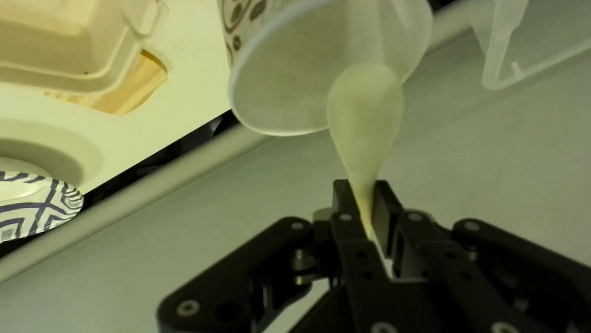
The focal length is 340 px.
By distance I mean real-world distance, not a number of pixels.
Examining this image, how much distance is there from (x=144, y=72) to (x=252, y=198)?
0.205 meters

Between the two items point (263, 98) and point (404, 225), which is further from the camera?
point (263, 98)

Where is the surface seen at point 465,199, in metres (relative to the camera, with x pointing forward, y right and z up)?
(0.322, 0.160, -0.029)

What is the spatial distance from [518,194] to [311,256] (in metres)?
0.270

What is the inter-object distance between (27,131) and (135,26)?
0.161m

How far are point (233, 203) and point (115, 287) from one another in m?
0.214

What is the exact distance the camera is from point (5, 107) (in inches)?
9.77

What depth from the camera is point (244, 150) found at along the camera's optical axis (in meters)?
0.431

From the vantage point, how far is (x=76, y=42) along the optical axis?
0.213m

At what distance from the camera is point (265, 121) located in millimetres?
166

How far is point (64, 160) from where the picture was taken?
33.0 cm

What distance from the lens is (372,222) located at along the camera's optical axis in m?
0.161

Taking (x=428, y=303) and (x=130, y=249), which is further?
(x=130, y=249)

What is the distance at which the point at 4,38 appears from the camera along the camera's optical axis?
19.2 cm

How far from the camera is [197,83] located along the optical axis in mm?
295

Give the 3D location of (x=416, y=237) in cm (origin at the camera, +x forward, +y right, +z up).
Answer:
(11.2, 4.0, -2.3)

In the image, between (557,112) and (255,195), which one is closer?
(557,112)

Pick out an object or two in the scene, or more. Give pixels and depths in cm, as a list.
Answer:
- pale spoon [364, 108]: 16.0 cm
